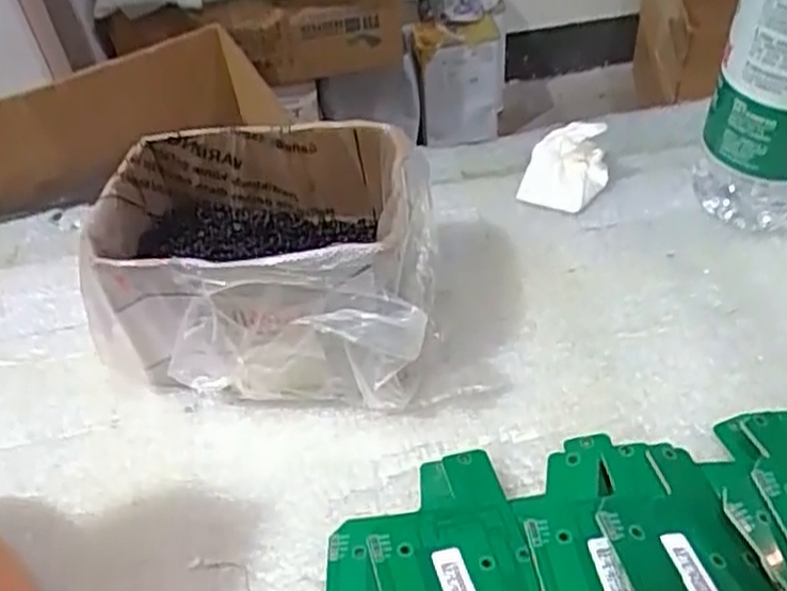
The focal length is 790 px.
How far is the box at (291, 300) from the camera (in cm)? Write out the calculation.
Opposite edges: (78, 258), (435, 258)
True size ~ 15.6 cm
Size in pixels = 435 - 78 = 357 px
Distance = focal length * true size / size in pixels = 790 * 15.6 / 357 = 34.5 cm
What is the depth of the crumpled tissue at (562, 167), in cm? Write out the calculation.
Opposite edges: (522, 179), (609, 179)
True size ~ 4.6 cm
Size in pixels = 609 - 522 = 87 px
Distance = focal length * true size / size in pixels = 790 * 4.6 / 87 = 41.8 cm
